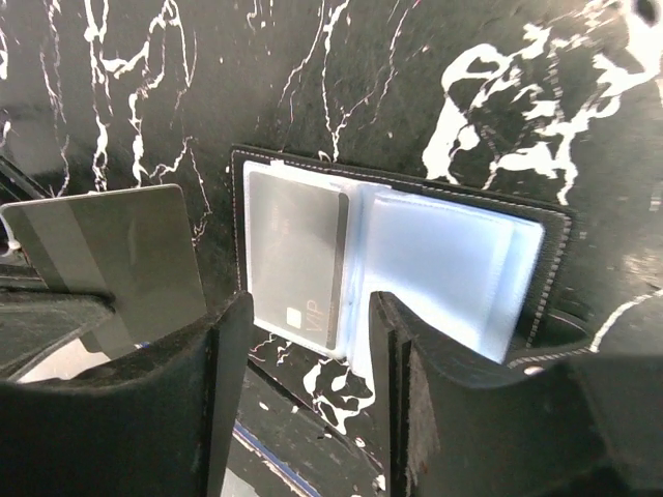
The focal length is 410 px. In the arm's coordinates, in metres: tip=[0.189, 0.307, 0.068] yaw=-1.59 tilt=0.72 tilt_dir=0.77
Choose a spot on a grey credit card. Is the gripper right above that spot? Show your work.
Grey credit card: at (297, 220)
Where the gripper would land: (360, 260)
Offset right in the picture ≈ -0.033 m
Offset up in the picture ≈ 0.013 m
Picture right, in the arm's axes = (cos(yaw), sin(yaw)) = (cos(-1.59), sin(-1.59)) = (-0.019, -1.000)
Picture up, in the arm's axes = (-sin(yaw), cos(yaw)) = (1.000, -0.019)
Move = offset right × picture right + offset up × picture up = -0.033 × (-0.019, -1.000) + 0.013 × (1.000, -0.019) = (0.014, 0.033) m
New position = tip + move = (0.189, 0.307) + (0.014, 0.033) = (0.203, 0.340) m
Distance to move = √(0.014² + 0.033²) = 0.036 m
Lined up (within 0.02 m)? 0.036 ≥ 0.02, so no
